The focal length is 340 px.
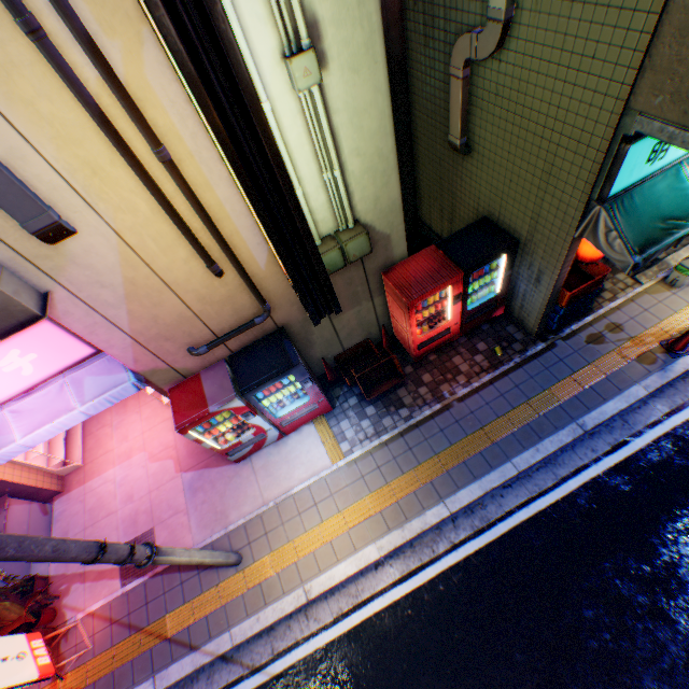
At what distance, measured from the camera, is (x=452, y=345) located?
7.56m

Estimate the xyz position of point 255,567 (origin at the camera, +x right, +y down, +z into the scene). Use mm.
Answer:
(-1572, 3954, 6098)

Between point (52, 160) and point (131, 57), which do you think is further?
point (52, 160)

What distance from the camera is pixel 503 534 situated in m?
5.70

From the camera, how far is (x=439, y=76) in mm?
5848

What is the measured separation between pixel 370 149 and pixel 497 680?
7535 millimetres

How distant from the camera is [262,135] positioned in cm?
243

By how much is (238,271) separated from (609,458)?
22.4 ft

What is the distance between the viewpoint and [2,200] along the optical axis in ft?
10.6

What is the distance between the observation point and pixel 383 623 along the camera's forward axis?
5441mm

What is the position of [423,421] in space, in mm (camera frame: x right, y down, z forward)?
(1559, 1517, 6789)

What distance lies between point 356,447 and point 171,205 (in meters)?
5.17

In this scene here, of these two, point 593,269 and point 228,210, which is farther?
point 593,269

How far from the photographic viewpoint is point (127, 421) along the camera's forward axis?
8508 millimetres

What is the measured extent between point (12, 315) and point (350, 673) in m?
6.60

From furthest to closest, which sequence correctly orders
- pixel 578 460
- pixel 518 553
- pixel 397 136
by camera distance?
pixel 397 136 > pixel 578 460 > pixel 518 553

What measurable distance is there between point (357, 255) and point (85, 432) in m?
8.28

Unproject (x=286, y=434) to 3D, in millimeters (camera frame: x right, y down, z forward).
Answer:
(-1211, 1891, 7246)

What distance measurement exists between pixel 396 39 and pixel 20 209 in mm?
6392

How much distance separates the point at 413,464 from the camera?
6.41 m

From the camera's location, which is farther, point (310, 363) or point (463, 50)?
point (310, 363)

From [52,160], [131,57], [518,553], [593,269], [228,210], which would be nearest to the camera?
[131,57]

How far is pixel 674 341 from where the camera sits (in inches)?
248
